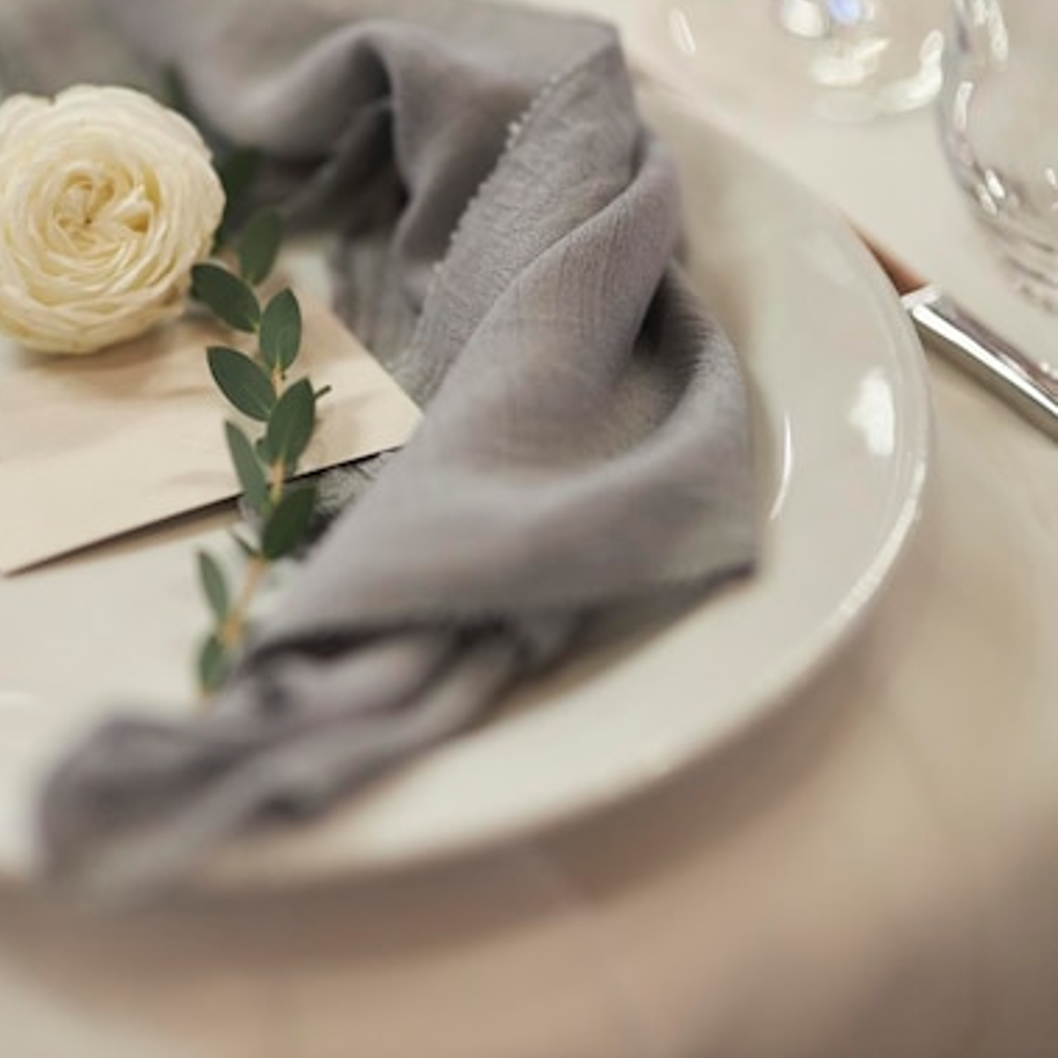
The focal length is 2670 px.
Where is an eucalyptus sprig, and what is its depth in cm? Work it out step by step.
Location: (263, 420)
Endpoints: (219, 688), (252, 157)
Span in pixels = √((252 − 219)² + (688 − 157)²) = 532 px
Physical span ≈ 9.7 cm
Depth = focal length × physical span / span in pixels = 2670 × 9.7 / 532 = 48.7 cm
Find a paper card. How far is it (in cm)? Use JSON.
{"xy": [129, 436], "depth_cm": 49.7}
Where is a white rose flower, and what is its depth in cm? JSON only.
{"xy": [85, 219], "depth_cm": 50.6}
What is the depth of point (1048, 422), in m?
0.49
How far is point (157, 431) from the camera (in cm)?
49.8
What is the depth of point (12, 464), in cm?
49.2
